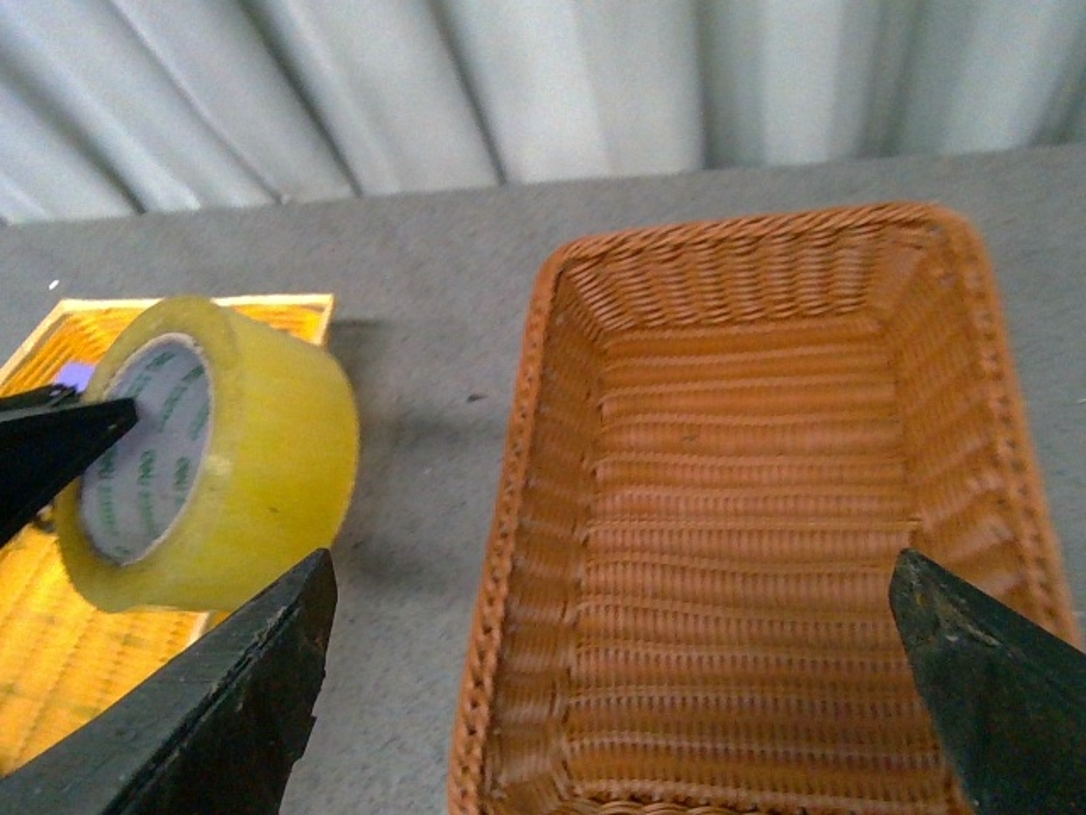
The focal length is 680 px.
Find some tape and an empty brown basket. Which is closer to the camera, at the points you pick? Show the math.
Tape: at (255, 460), depth ≈ 21.7 cm
Empty brown basket: at (766, 508), depth ≈ 36.2 cm
Comparison: 21.7 < 36.2
Closer: tape
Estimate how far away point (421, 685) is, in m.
0.37
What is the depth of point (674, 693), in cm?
32.4
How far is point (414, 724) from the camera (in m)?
0.36
